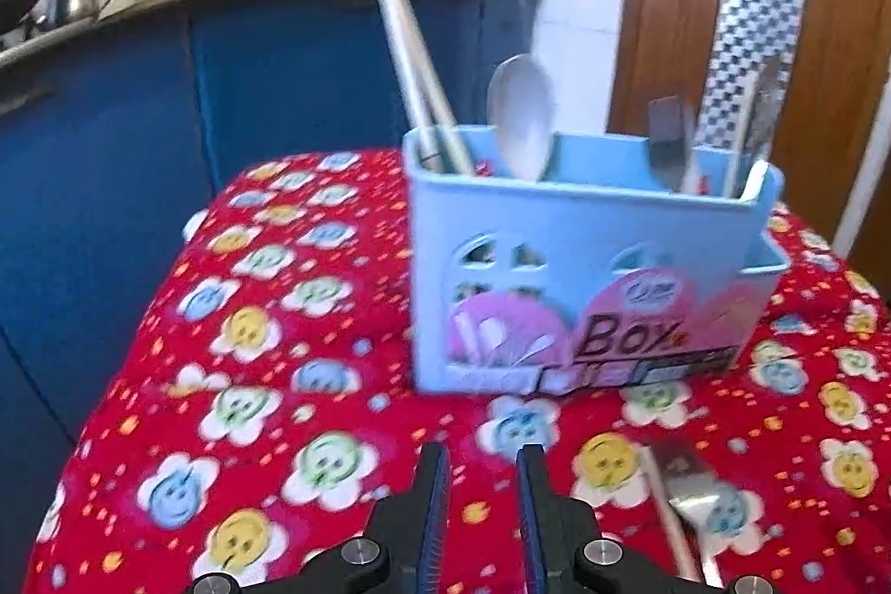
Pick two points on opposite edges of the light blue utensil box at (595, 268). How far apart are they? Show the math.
Real size ≈ 12.2 cm
Endpoints: (595, 135), (595, 385)
Apparent size = 385 - 135 = 250 px
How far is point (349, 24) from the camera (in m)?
0.73
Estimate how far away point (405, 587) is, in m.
0.07
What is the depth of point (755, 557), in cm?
16.7
